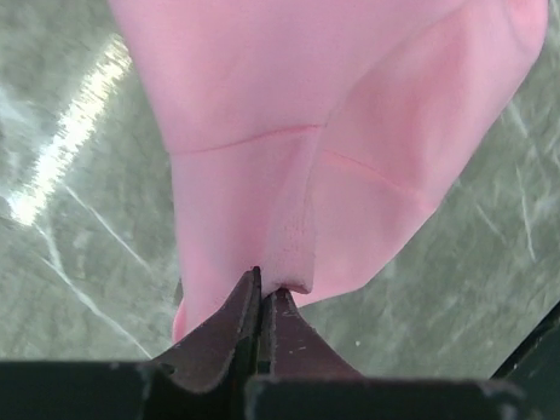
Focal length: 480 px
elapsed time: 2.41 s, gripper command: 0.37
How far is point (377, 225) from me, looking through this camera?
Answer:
8.1 in
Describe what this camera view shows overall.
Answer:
A gripper reaches in from the bottom of the view, and its dark jaws are at a piece of pink fabric. The fabric lies over a grey, marbled surface with pale streaks. A bright reflection shines on the surface at the left.
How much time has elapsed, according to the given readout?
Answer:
2.41 s
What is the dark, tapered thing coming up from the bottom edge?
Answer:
It is the gripper, with its jaws meeting at the fabric.
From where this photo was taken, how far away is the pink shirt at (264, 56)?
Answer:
7.0 in
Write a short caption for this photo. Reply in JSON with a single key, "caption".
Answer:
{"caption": "A dark gripper at a piece of pink fabric on a grey marbled surface"}
